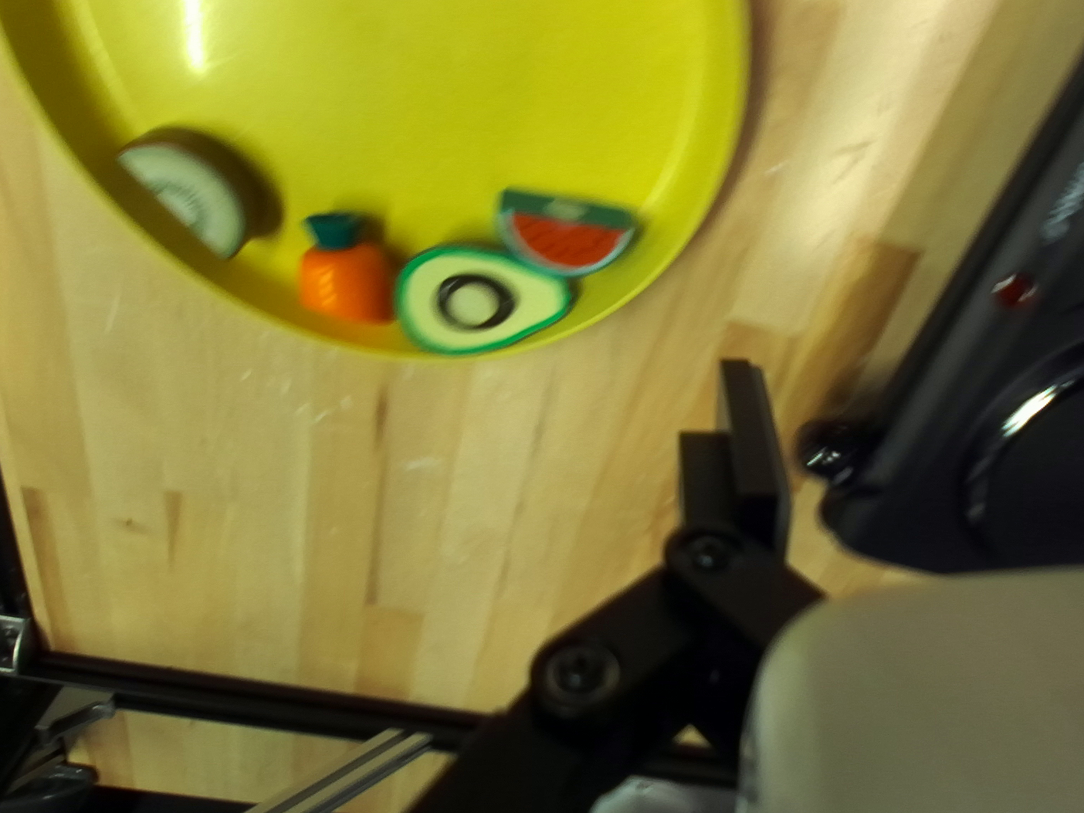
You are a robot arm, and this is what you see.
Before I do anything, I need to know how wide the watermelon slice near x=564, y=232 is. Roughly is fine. 30 mm
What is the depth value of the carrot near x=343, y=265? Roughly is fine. 317 mm
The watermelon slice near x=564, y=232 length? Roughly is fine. 50 mm
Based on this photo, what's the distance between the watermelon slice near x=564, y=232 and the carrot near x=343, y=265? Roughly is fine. 86 mm
